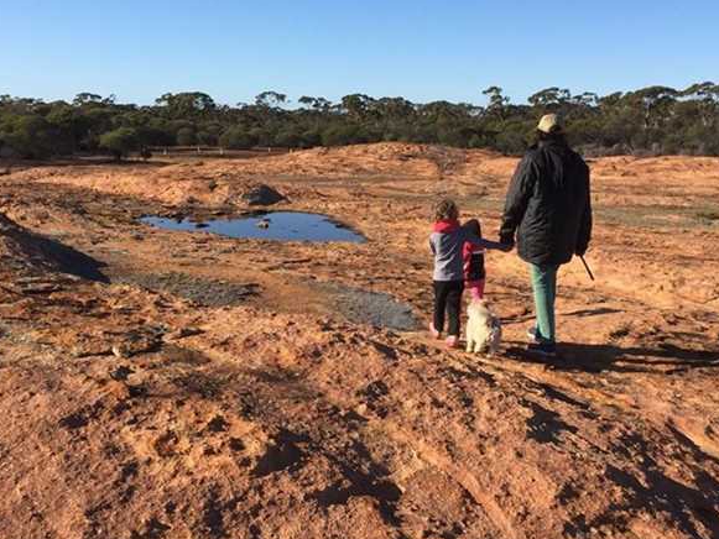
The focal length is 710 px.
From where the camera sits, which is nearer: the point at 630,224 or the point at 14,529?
the point at 14,529

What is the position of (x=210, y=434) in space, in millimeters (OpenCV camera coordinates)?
(-658, 731, 3160)

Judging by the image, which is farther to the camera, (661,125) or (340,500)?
(661,125)

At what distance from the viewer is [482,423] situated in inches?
138

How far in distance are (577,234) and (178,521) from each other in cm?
337

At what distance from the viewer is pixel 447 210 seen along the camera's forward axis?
213 inches

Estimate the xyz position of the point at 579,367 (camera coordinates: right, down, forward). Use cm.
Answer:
(161, 72, 526)

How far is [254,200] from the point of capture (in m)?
20.2

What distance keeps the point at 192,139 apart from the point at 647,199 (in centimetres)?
3852

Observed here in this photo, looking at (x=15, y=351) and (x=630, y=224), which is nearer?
(x=15, y=351)

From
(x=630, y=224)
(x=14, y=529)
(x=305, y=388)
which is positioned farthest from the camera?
(x=630, y=224)

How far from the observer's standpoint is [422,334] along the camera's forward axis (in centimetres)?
635

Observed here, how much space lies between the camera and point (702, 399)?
4.73 metres

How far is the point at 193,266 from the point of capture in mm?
9792

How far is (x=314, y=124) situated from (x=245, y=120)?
11.4m

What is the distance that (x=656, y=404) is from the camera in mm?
4400

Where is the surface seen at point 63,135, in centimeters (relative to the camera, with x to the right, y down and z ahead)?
(-1768, -803, 4221)

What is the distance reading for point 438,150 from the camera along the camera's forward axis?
39.9 meters

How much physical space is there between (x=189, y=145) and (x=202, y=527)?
176 ft

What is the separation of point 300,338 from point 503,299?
4.43 metres

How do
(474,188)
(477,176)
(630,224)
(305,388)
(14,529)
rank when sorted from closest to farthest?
(14,529), (305,388), (630,224), (474,188), (477,176)

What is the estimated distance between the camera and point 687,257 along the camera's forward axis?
1243 centimetres

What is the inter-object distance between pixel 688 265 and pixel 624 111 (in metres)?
51.8
